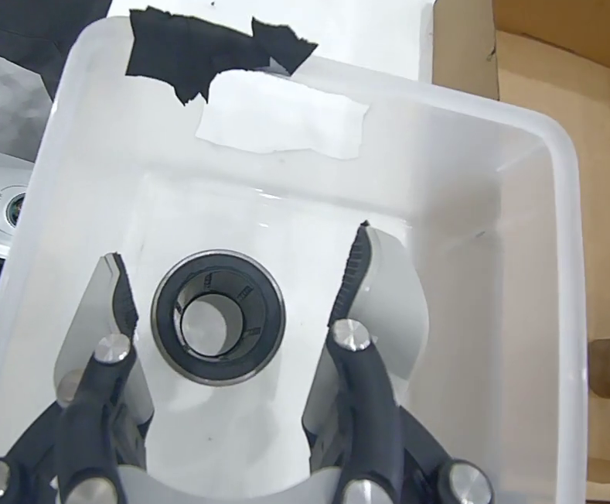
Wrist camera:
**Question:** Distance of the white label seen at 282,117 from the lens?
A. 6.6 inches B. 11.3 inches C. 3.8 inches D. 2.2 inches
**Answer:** A. 6.6 inches

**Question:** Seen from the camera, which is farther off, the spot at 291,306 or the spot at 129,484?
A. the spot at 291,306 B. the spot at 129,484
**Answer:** A. the spot at 291,306

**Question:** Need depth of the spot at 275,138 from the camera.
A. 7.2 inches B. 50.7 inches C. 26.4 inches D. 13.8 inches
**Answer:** A. 7.2 inches

